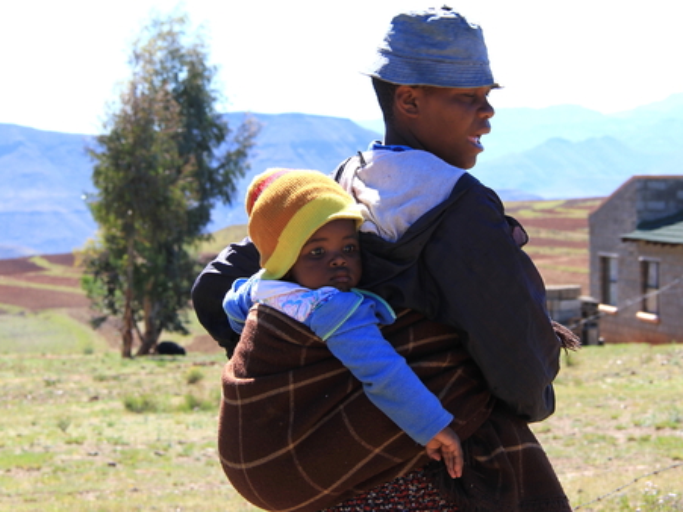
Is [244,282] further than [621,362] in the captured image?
No

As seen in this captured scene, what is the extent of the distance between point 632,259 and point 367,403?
23.9 m

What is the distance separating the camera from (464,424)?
82.5 inches

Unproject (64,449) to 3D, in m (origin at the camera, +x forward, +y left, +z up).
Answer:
(9.97, 3.04, -2.12)

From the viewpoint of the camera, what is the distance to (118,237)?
96.1ft

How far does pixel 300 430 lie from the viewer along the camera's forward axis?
2.07m

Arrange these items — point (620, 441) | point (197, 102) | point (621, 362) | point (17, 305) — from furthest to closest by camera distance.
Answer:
point (17, 305) → point (197, 102) → point (621, 362) → point (620, 441)

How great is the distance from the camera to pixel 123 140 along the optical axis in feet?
89.5

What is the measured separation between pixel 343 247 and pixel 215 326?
65cm

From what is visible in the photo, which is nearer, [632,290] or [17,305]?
[632,290]

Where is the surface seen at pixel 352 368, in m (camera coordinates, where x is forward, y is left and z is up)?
(2.03, -0.02, -0.25)

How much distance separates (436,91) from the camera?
2.28m

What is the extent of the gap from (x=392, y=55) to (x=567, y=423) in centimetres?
818

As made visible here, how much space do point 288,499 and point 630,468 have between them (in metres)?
5.94

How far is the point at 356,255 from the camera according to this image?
216 centimetres

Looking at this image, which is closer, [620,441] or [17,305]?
[620,441]

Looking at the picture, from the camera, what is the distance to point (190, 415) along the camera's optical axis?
12438 mm

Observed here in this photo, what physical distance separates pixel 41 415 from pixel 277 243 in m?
11.7

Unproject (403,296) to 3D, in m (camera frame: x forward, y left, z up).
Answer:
(2.06, -0.14, -0.09)

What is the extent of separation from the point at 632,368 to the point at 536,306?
12.6 m

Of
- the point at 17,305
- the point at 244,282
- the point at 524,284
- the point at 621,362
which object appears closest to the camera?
the point at 524,284

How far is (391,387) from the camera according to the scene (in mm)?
1997

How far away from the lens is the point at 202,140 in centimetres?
3723
